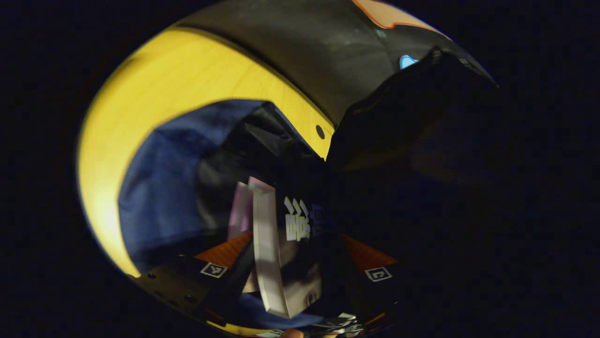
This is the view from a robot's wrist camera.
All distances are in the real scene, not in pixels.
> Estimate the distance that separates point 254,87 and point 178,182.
The real-world distance between point 254,87 and point 178,182 is approximately 27.5 cm.
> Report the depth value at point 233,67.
The range from the camera to point 233,67 is 23.1 cm.
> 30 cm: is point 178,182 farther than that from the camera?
no
